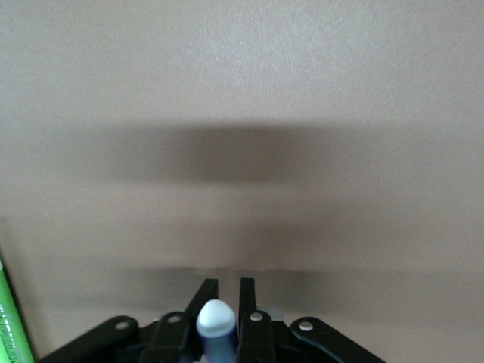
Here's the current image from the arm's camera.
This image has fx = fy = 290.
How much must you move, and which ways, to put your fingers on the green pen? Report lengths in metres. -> Left by 0.130 m, down by 0.041 m, forward by 0.012 m
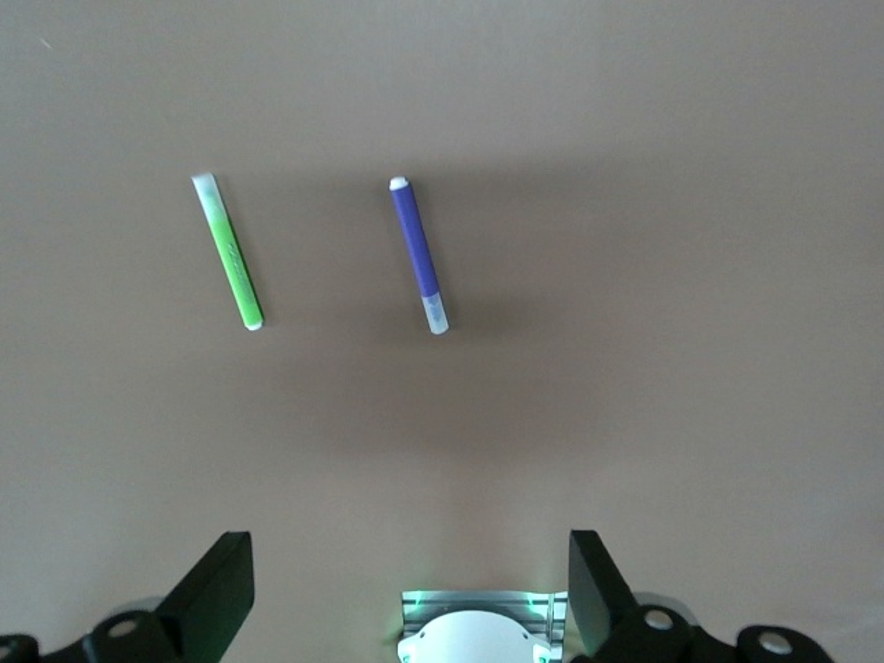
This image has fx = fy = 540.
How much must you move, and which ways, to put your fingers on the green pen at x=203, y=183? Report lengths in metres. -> Left by 0.177 m, up by 0.159 m, forward by 0.260 m
